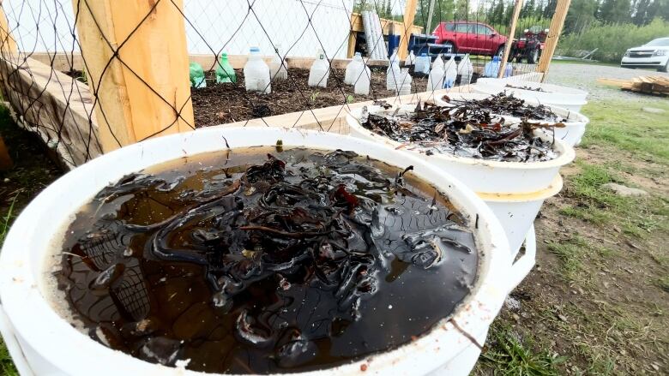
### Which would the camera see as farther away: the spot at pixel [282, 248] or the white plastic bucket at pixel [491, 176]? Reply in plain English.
Comparing the white plastic bucket at pixel [491, 176] and the spot at pixel [282, 248], the more distant object is the white plastic bucket at pixel [491, 176].

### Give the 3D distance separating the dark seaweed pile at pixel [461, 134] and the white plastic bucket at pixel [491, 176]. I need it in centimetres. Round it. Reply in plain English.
The dark seaweed pile at pixel [461, 134] and the white plastic bucket at pixel [491, 176] are 15 centimetres apart.

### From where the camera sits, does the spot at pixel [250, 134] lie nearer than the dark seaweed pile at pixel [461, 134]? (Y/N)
Y

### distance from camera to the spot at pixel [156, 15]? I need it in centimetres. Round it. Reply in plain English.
Seen from the camera, the spot at pixel [156, 15] lies at a depth of 50 centimetres.

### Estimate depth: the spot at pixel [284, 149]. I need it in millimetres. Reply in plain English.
From the viewpoint of this photo, the spot at pixel [284, 149] is 520 millimetres away.

